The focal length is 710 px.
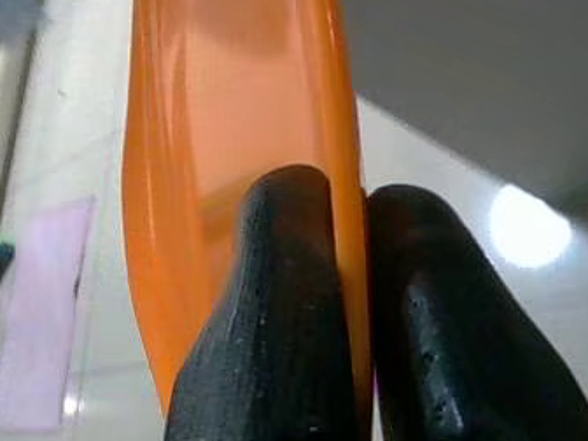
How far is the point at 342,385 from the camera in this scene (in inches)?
2.44

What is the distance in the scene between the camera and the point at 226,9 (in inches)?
5.98

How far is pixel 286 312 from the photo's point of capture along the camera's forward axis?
0.216 ft

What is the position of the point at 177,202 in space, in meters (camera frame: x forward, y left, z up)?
(0.178, 0.030, 0.005)

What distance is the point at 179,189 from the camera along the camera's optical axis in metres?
0.177

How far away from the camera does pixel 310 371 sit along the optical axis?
0.201 feet

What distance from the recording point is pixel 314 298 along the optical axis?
0.222 feet

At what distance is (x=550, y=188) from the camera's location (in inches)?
30.62

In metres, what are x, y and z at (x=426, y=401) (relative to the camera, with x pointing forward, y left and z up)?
(0.064, -0.012, -0.016)

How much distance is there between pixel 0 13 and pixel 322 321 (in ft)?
1.335

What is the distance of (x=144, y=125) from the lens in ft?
0.651

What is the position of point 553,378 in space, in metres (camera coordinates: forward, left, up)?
(0.064, -0.023, -0.014)

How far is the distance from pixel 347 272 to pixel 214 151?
0.093 metres

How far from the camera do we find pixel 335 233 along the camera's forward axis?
0.255ft

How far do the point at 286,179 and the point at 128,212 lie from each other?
13.7 centimetres
